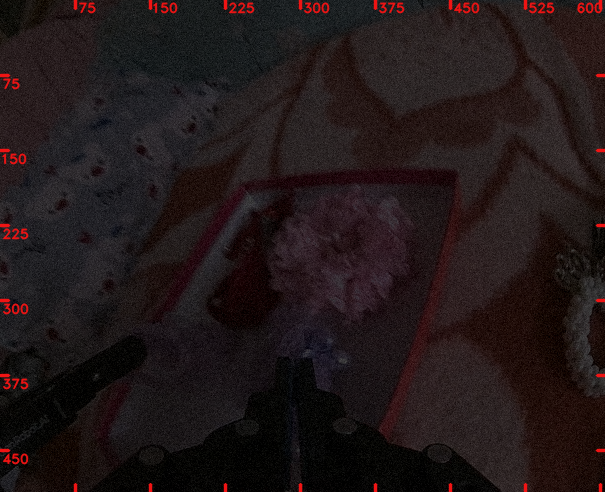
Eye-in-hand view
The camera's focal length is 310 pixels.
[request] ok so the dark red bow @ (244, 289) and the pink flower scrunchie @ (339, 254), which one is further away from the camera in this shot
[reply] The dark red bow.
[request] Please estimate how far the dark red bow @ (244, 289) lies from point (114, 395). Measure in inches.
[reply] 6.2 inches.
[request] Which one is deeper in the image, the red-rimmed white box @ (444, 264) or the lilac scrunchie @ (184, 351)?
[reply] The lilac scrunchie.
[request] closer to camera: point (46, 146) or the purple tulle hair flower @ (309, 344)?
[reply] The purple tulle hair flower @ (309, 344).
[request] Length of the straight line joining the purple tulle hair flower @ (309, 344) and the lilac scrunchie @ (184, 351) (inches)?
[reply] 3.8 inches.
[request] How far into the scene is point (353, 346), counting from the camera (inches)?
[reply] 6.5 inches.
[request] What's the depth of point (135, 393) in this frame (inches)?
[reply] 8.6 inches.
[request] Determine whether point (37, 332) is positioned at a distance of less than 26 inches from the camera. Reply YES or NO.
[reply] YES.
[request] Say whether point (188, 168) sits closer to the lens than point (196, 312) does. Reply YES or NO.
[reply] NO.
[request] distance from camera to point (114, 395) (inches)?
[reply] 8.3 inches.
